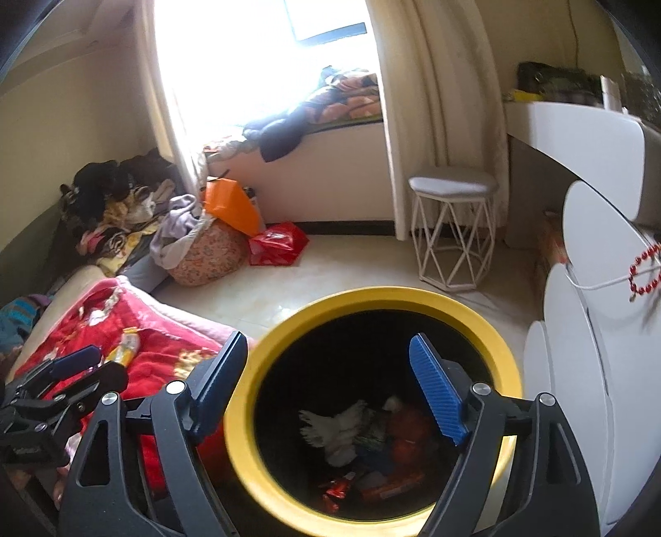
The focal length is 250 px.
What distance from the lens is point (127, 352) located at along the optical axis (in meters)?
0.302

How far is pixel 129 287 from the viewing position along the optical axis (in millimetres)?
577

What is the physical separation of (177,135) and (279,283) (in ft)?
4.280

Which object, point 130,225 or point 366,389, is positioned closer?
point 366,389

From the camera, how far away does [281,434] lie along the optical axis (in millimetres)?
242

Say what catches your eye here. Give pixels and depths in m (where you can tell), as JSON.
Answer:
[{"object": "white rounded shelves", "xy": [595, 355]}, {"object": "yellow-rimmed bin", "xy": [289, 331], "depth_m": 0.281}, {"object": "yellow wrapper", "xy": [126, 345], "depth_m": 0.308}]

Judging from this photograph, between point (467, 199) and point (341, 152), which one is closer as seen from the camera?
point (467, 199)

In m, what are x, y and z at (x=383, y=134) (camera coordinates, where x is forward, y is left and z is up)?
(1.082, -0.263, 0.663)

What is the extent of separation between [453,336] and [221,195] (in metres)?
1.448

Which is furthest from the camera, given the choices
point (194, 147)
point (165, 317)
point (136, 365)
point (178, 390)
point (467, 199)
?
point (194, 147)

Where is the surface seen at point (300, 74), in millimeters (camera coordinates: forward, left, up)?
(1185, 171, 1189)

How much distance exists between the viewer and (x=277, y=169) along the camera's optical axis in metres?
1.447

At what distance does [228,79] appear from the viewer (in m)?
1.387

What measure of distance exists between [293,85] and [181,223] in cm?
108.9

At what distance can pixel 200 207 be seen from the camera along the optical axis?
1.413 metres

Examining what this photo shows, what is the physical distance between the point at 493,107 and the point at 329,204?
1054 mm

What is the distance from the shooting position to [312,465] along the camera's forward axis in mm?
279

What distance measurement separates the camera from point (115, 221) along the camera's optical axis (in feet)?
4.034
